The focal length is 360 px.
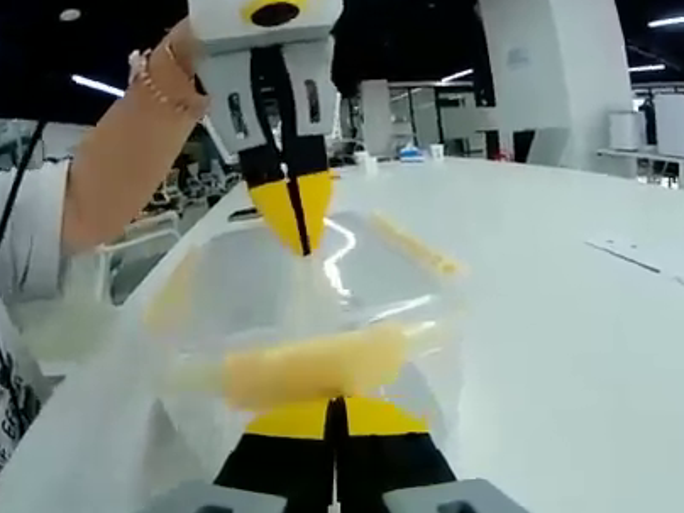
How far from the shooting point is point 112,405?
0.611 ft

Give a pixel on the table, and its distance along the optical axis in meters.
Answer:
(618,337), 0.191 meters

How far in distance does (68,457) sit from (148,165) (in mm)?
230

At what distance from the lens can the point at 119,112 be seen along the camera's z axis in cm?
22.7

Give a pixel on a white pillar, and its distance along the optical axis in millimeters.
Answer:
[551,66], 2263 millimeters

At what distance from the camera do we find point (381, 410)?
0.098 meters

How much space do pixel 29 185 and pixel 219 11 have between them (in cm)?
26.5

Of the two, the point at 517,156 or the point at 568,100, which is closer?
the point at 568,100

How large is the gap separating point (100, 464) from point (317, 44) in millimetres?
264

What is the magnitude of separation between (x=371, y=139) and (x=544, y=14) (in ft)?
12.465

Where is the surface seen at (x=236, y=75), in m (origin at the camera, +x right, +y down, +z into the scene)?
(-0.057, -0.097, 0.168)

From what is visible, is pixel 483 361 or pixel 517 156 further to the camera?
pixel 517 156

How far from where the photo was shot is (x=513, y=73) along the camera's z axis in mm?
2735

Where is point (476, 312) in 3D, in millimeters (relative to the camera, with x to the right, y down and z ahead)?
(107, 45, 268)

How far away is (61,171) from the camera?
0.248m

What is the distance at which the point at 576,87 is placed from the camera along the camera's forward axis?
2162mm

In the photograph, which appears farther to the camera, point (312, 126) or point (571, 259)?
point (571, 259)

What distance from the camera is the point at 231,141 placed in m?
0.179

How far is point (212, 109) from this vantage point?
0.563ft
